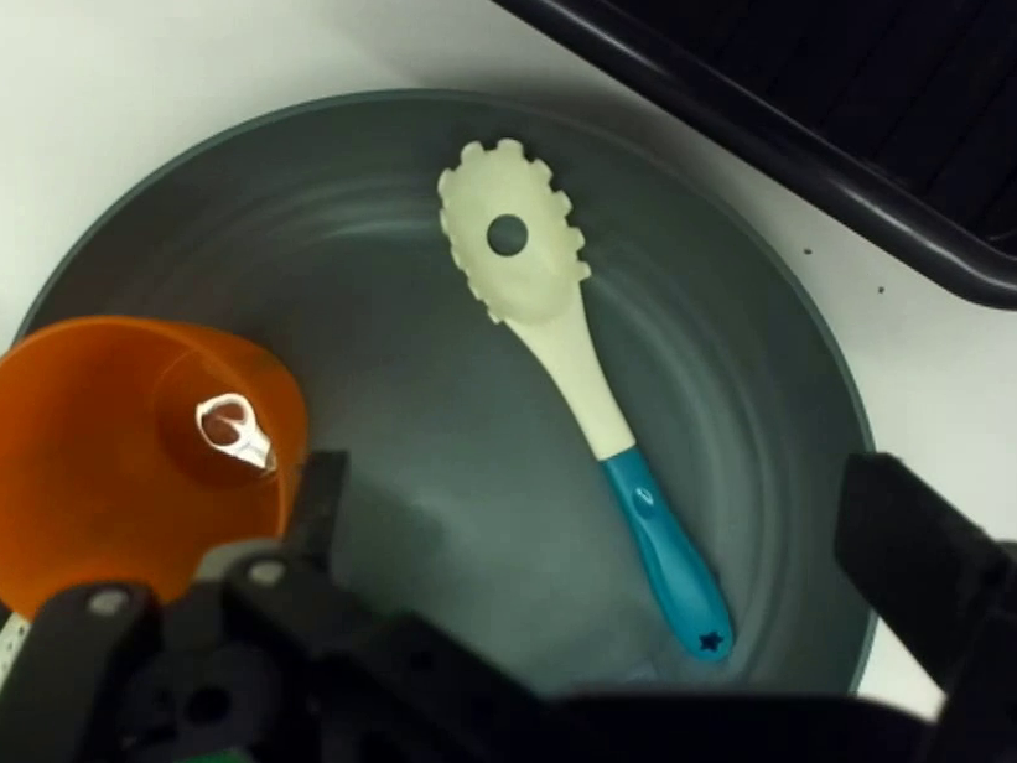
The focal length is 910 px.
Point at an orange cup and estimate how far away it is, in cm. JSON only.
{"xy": [100, 477], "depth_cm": 24.8}
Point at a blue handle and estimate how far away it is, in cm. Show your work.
Pixel: (667, 550)
Edges: (615, 455), (722, 658)
Size in pixels = sqrt((722 - 615)^2 + (658 - 455)^2) = 229 px
True size ≈ 7.0 cm
Depth = focal length * true size / size in pixels = 910 * 7.0 / 229 = 27.8 cm
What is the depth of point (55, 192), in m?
0.280
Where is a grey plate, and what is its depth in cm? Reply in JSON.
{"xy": [424, 439], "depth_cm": 27.7}
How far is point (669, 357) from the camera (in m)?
0.261
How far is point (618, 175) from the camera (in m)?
0.237
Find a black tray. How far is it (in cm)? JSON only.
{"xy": [732, 128], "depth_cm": 23.2}
